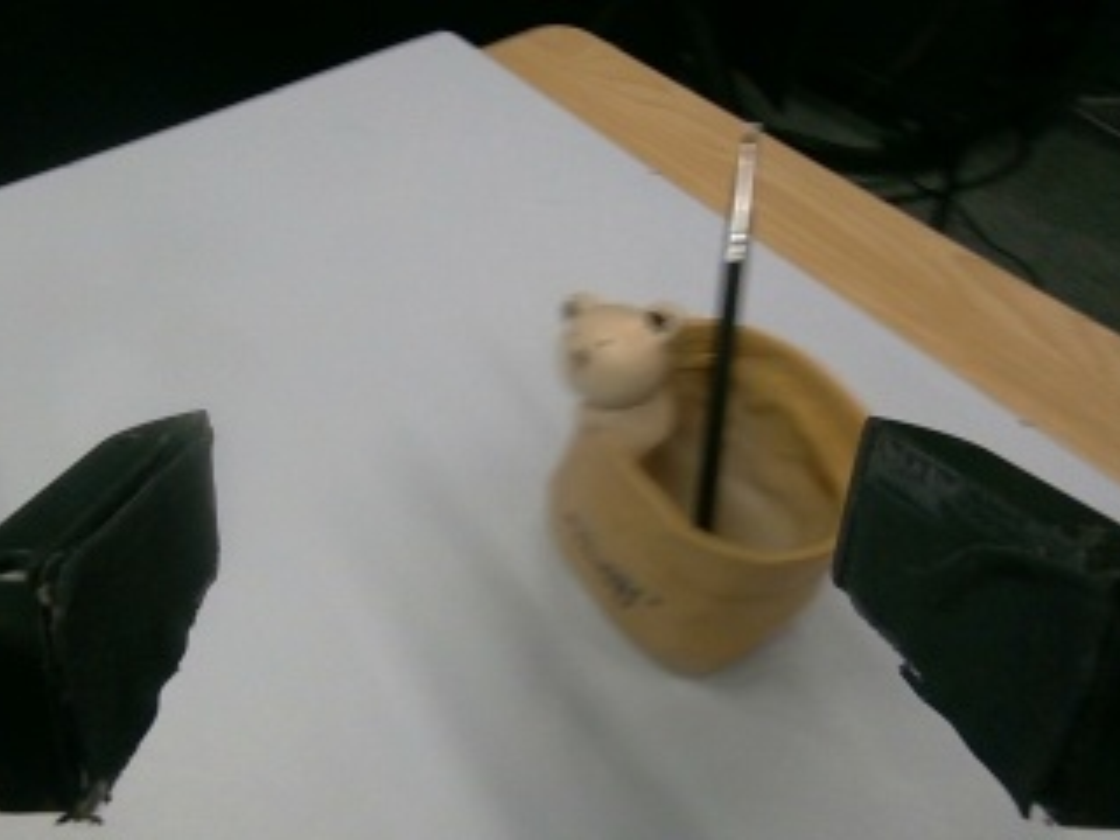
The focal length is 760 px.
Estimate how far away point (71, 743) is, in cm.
6.1
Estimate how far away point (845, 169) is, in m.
1.418
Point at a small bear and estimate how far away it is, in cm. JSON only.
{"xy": [614, 341], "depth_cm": 18.0}
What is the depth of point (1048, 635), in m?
0.062
